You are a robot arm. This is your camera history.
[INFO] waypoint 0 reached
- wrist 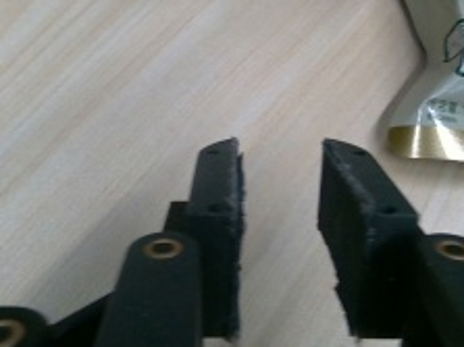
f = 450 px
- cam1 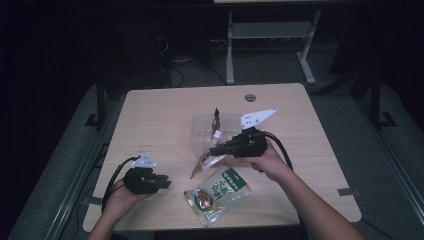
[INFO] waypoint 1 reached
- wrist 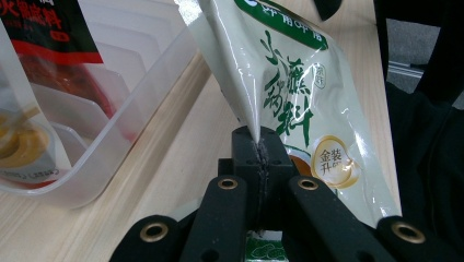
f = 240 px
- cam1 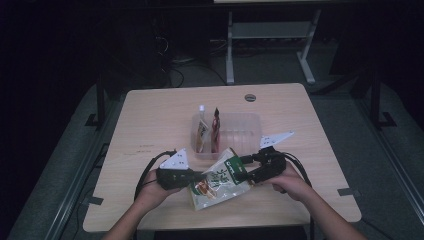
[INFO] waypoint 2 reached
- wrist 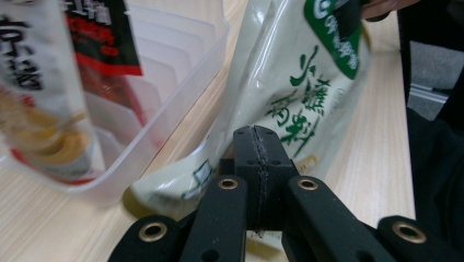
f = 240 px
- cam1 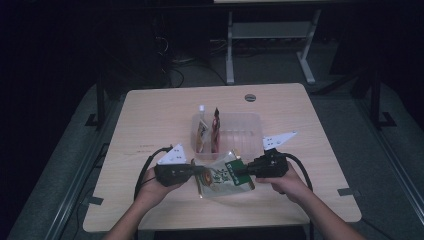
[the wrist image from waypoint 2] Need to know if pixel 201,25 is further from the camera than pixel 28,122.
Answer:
yes
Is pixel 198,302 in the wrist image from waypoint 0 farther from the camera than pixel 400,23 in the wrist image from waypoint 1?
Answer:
no
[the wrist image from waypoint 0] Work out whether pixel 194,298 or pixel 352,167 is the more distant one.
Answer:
pixel 352,167
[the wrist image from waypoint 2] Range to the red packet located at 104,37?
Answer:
13.9cm
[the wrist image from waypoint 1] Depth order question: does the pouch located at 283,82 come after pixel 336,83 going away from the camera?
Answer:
no
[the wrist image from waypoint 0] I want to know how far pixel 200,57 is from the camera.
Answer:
15.9cm
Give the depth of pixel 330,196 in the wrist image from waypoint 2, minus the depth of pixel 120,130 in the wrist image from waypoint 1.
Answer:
-10.4cm
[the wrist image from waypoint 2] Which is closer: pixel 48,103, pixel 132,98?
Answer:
pixel 48,103
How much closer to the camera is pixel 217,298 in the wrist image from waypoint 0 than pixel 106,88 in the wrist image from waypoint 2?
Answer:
9.3cm
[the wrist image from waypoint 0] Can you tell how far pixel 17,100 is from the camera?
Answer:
14.6cm
